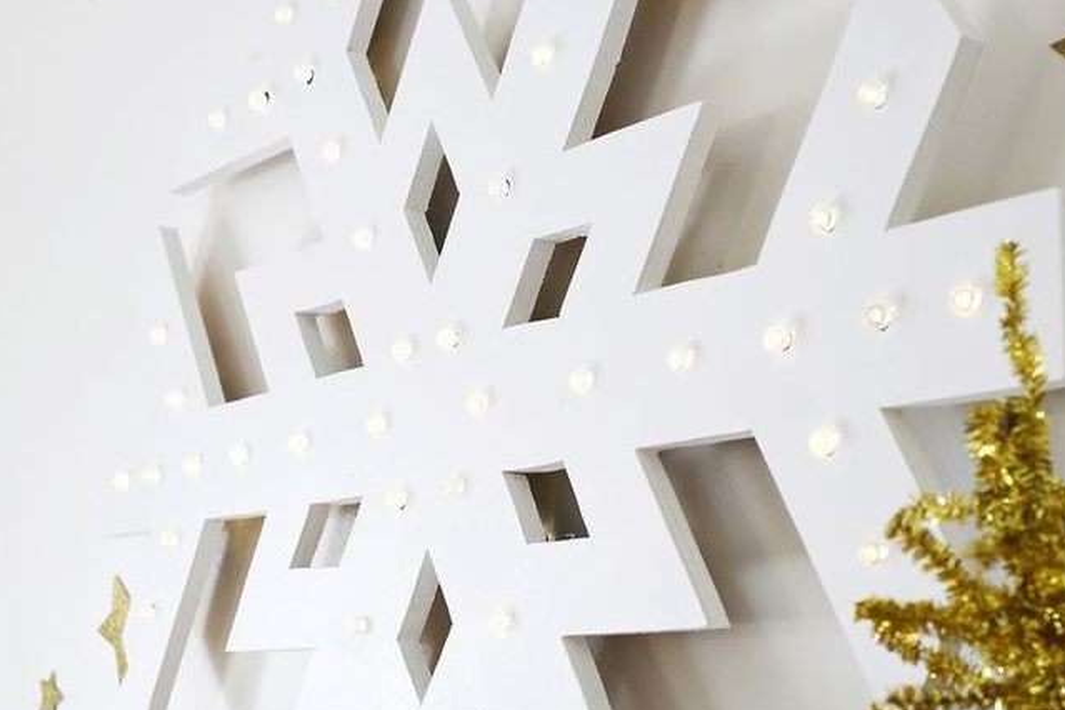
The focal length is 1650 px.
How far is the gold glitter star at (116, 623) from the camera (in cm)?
177.1
